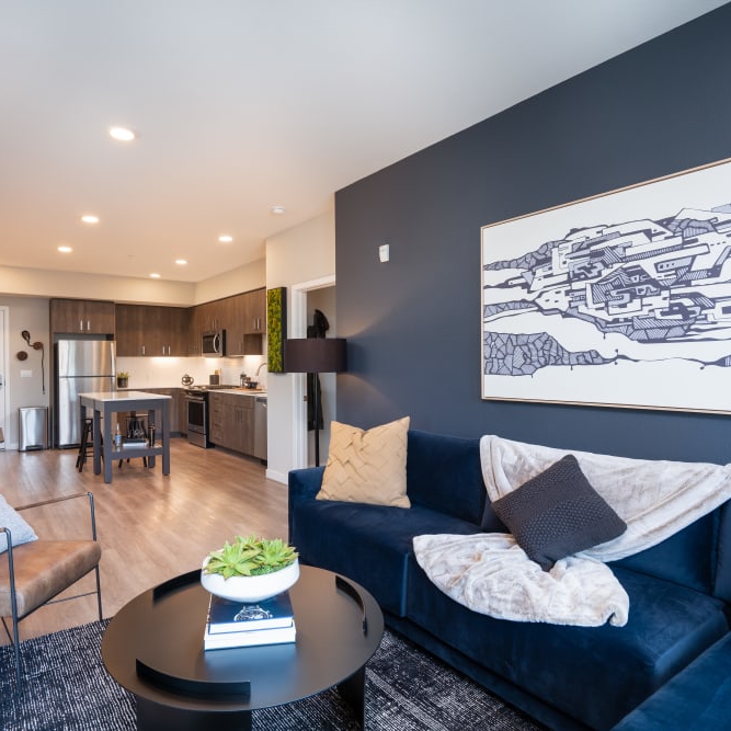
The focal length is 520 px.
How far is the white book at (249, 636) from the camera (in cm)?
151.4
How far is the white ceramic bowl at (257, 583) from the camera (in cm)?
155.9
